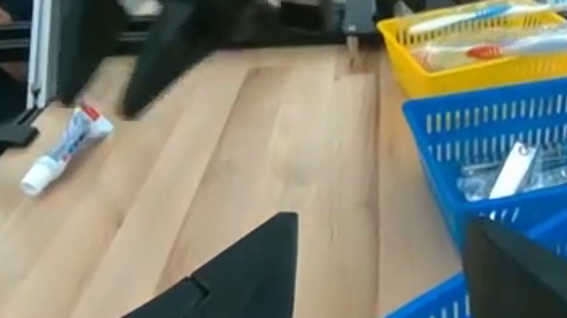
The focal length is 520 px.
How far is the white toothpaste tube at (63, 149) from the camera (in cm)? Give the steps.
Physical size ≈ 9.2 cm
Edges: (23, 190), (99, 114)
Apparent size = sqrt((99 - 23)^2 + (190 - 114)^2) = 107 px
Depth = focal length * physical size / apparent size = 520 * 9.2 / 107 = 44.7 cm
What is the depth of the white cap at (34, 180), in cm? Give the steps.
Physical size ≈ 2.9 cm
Edges: (24, 192), (52, 163)
Apparent size = sqrt((52 - 24)^2 + (192 - 163)^2) = 40 px
Depth = focal length * physical size / apparent size = 520 * 2.9 / 40 = 37.7 cm
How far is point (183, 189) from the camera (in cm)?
39.6
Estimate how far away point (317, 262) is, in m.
0.329
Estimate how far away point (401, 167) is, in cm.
39.7
